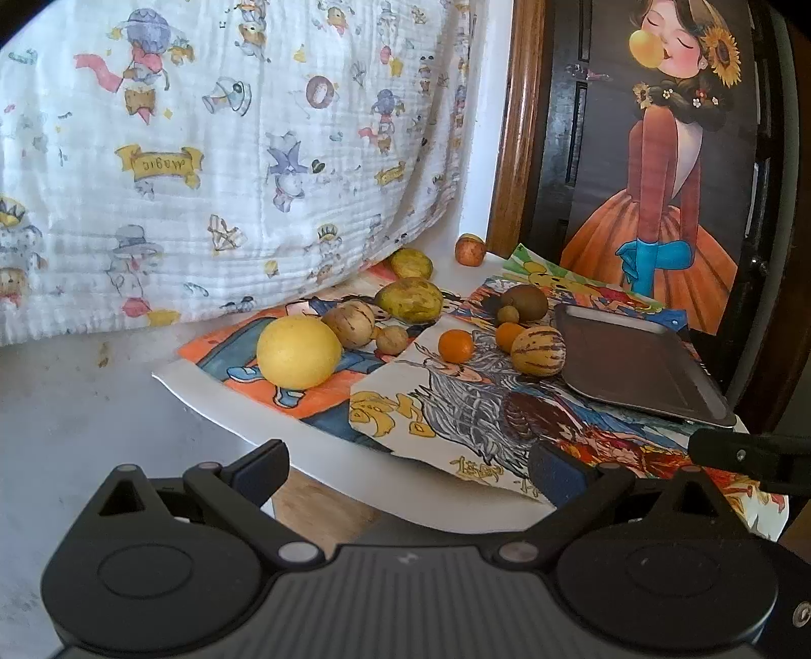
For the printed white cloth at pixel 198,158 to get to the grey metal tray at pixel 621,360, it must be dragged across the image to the right.
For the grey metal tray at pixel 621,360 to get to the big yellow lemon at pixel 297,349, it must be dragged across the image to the left.
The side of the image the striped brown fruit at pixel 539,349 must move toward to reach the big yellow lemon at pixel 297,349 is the left.
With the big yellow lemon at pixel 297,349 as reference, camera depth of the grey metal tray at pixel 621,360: farther.
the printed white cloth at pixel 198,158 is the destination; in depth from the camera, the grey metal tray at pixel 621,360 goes closer
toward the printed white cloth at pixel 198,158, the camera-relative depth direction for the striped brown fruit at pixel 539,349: closer
